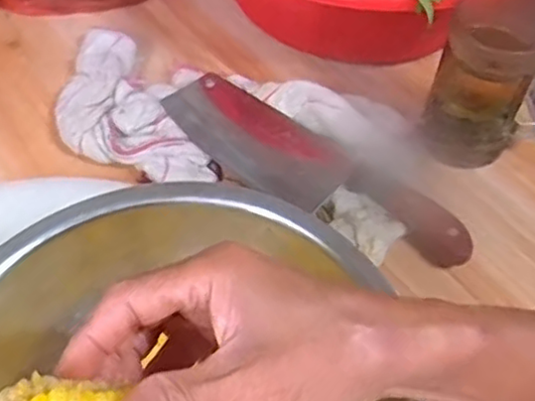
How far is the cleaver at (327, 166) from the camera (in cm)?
56.1
